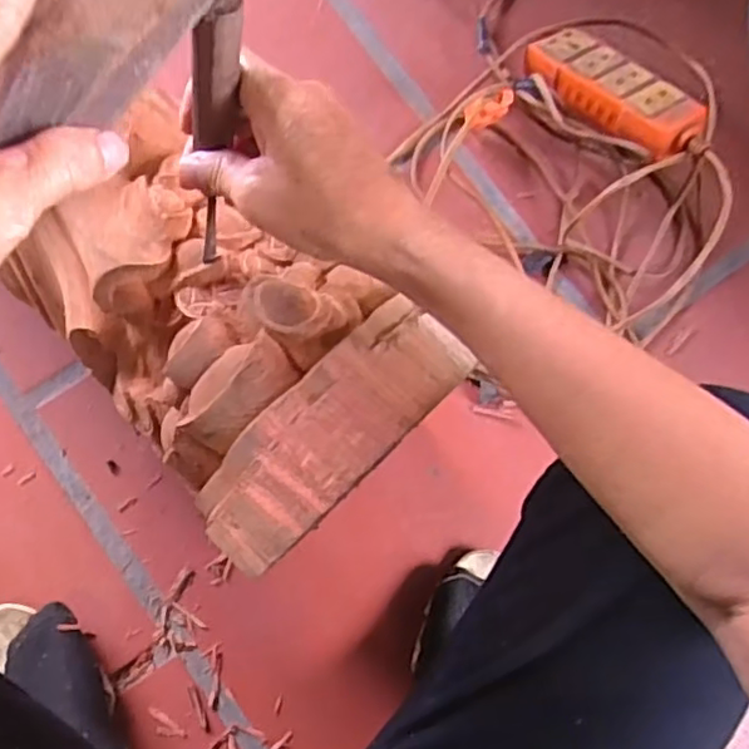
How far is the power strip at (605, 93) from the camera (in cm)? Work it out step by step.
Endpoints: (530, 42), (689, 142)
True span ≈ 18.2 cm
Apparent span = sqrt((689 - 530)^2 + (142 - 42)^2) = 188 px
Focal length ≈ 730 px
Distance from the camera = focal length * true span / apparent span = 730 * 18.2 / 188 = 70.7 cm
